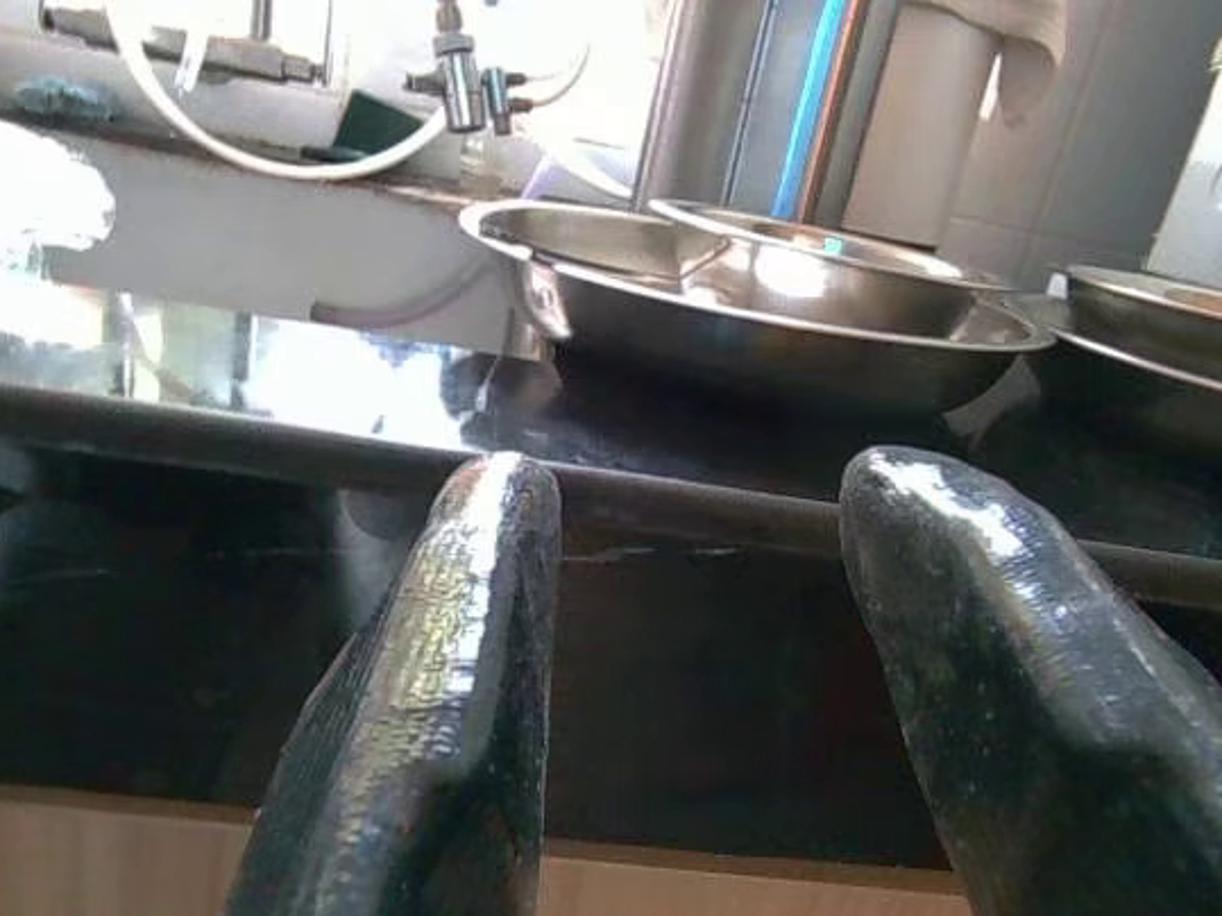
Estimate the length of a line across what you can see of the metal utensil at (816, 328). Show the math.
Physical size ≈ 14.6 cm
Opposite edges: (513, 268), (1004, 366)
Apparent size = sqrt((1004 - 513)^2 + (366 - 268)^2) = 501 px
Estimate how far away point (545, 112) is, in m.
0.665
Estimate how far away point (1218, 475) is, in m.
0.292
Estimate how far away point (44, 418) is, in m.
0.197
